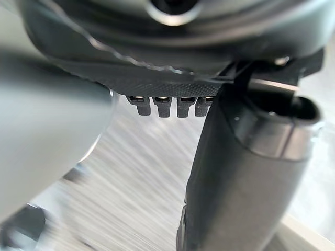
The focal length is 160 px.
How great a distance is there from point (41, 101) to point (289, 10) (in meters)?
0.13

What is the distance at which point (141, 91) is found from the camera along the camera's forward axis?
0.08m

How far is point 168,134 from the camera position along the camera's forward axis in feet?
2.09

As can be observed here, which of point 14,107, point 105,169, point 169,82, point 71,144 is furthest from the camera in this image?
point 105,169

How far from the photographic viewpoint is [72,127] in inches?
5.60

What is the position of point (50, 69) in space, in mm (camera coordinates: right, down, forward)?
(-88, -45, 111)

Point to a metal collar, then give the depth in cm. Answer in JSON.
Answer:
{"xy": [282, 143], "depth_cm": 4.2}

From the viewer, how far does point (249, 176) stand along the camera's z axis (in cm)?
4.9

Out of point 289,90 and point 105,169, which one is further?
point 105,169

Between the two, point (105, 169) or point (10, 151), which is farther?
point (105, 169)

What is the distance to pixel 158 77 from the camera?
0.06 meters

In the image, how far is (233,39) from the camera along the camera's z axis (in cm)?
4.1

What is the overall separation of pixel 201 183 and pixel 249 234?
0.079 ft

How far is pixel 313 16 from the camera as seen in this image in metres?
0.04

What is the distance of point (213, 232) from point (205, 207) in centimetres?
1.0

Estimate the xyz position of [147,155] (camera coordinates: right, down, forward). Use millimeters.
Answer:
(-110, 88, 630)

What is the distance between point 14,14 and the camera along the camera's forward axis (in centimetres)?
10.2

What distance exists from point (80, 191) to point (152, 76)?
2.162 feet
